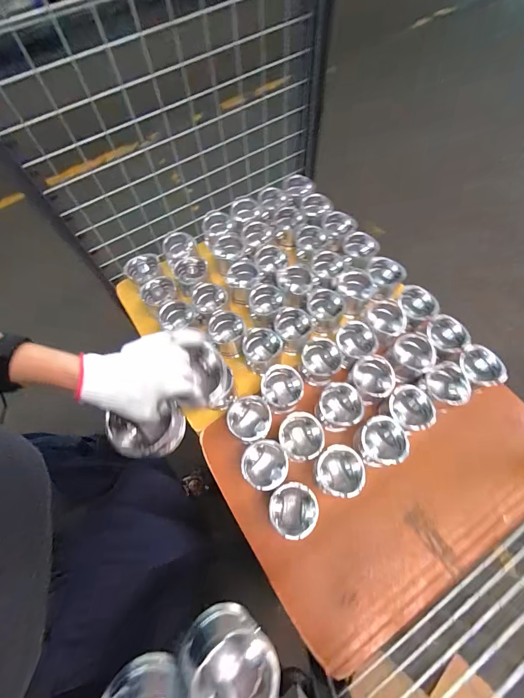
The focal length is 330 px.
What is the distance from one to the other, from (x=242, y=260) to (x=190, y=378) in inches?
19.73

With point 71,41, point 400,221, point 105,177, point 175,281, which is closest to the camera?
point 71,41

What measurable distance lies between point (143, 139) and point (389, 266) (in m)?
0.65

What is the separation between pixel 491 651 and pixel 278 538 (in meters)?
0.36

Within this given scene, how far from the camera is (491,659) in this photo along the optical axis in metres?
0.42

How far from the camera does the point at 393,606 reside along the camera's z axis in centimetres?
61.0

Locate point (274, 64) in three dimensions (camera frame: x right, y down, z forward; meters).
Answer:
(0.028, -0.622, 0.715)

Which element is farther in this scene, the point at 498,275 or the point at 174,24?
the point at 498,275

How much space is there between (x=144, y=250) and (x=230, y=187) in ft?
0.95

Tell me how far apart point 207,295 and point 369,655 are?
81.3 cm

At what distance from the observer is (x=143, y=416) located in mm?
414

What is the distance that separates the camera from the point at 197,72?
0.63 meters

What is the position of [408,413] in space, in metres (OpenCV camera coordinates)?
(0.321, 0.142, 0.720)

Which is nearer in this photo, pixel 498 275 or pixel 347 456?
pixel 347 456

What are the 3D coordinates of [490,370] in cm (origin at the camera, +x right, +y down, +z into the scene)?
(50.8, 4.8, 72.7)

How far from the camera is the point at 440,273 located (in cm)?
161.5

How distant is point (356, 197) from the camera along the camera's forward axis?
152.4 centimetres

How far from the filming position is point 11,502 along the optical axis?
0.725ft

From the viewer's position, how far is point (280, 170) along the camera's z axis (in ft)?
3.12

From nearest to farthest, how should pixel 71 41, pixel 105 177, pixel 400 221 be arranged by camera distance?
pixel 71 41 → pixel 105 177 → pixel 400 221

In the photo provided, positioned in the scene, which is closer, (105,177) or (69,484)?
(69,484)

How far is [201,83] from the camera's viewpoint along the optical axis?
65.2 centimetres

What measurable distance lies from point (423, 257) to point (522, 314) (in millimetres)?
515
